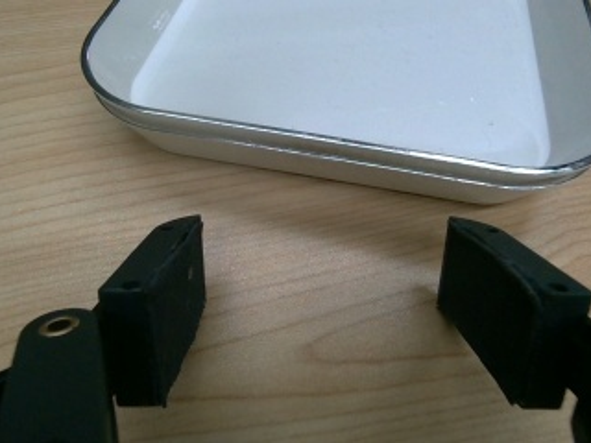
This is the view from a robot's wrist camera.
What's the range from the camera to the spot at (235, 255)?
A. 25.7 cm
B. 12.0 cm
B. 12.0 cm
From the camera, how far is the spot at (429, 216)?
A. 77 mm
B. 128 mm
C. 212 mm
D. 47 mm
B. 128 mm
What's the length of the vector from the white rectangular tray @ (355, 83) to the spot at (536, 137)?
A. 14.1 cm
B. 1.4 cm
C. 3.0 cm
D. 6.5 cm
D. 6.5 cm
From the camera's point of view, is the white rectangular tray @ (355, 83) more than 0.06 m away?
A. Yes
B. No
A. Yes
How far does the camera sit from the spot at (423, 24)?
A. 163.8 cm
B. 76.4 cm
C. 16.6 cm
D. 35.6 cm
C. 16.6 cm
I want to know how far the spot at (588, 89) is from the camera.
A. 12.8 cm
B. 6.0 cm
A. 12.8 cm
